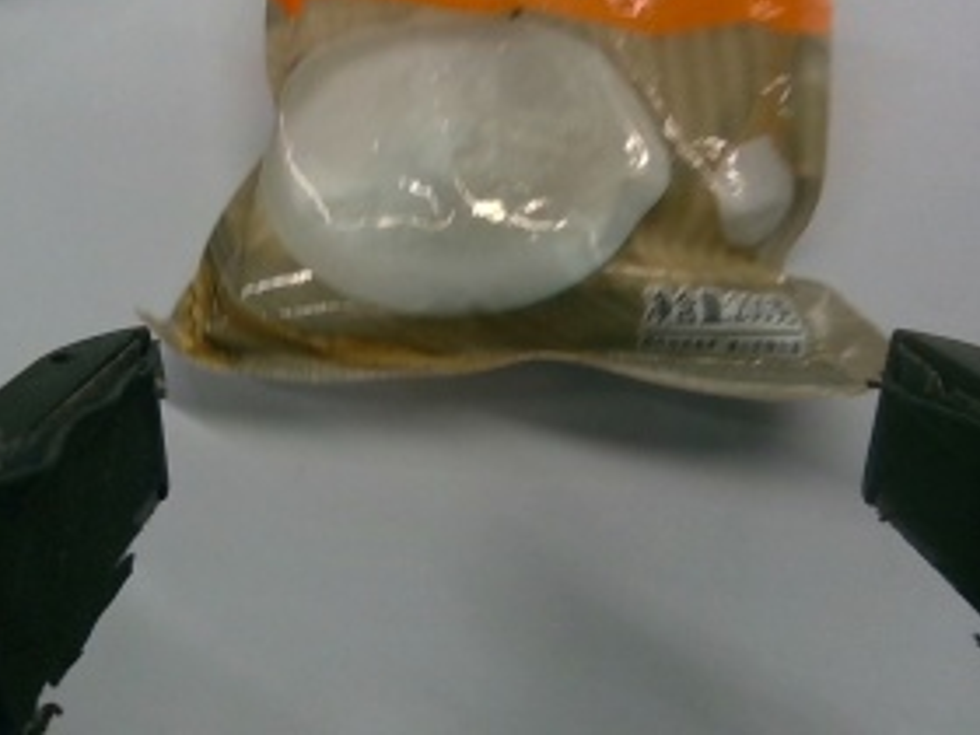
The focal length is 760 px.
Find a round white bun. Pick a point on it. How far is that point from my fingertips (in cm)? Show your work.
Where the fingertips would meet: at (507, 358), depth: about 11.2 cm
Round white bun: at (460, 166), depth: about 16.0 cm
Forward = object depth - fingertip depth = 16.0 - 11.2 = 4.8 cm
Right of the fingertips: about -0.6 cm
Down from the fingertips: about -3.8 cm
Straight-line distance = sqrt(forward^2 + right^2 + down^2) = sqrt(4.8^2 + (-0.6)^2 + (-3.8)^2) = 6.2 cm
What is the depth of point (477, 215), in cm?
15.4
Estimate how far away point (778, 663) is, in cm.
14.0
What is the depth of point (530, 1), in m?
0.196
